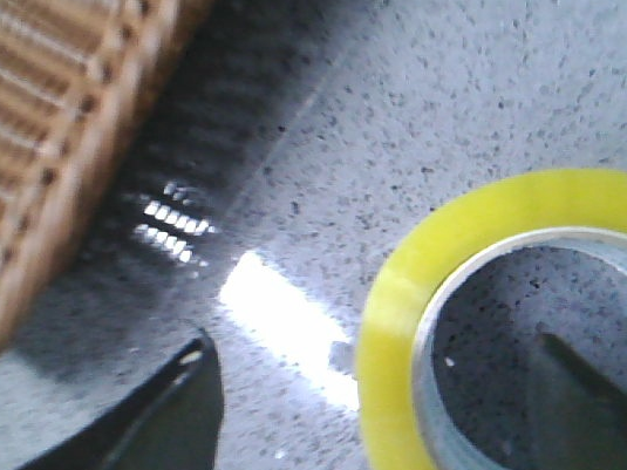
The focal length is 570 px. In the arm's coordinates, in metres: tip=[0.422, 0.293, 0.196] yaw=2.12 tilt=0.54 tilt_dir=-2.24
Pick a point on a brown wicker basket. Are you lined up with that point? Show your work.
Brown wicker basket: pixel (89, 28)
Spot straight below the gripper: (396, 362)
Error right in the image: about -0.108 m
Error up in the image: about 0.115 m
Image right, in the arm's axes = (cos(yaw), sin(yaw)) = (cos(2.12), sin(2.12)) = (-0.522, 0.853)
Image up, in the arm's axes = (-sin(yaw), cos(yaw)) = (-0.853, -0.522)
Move = error right * image right + error up * image up = -0.108 * (-0.522, 0.853) + 0.115 * (-0.853, -0.522) = (-0.042, -0.152) m
Goal = tip + move = (0.422, 0.293) + (-0.042, -0.152) = (0.380, 0.141) m
Length of the move = sqrt((-0.042)^2 + (-0.152)^2) = 0.158 m
Lined up (within 0.02 m)? 0.158 >= 0.02, so no
